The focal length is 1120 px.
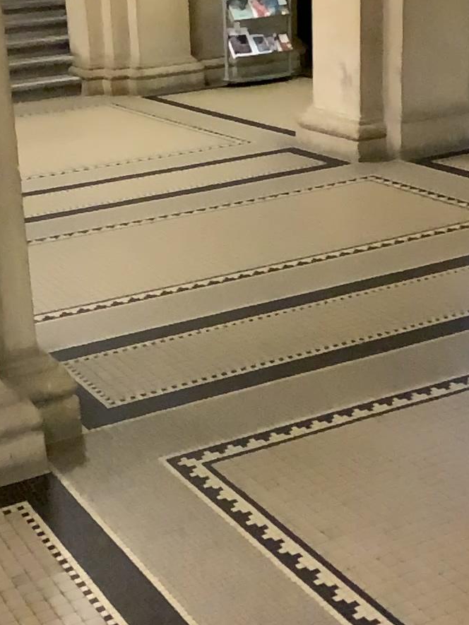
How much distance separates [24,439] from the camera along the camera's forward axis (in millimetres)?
3296

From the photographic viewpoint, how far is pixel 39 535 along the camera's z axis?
3039 mm

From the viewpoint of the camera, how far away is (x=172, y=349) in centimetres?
422

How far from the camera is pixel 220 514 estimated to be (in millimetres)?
3106

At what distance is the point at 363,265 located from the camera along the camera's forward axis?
198 inches

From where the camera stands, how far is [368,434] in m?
3.53

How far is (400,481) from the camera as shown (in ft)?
10.6
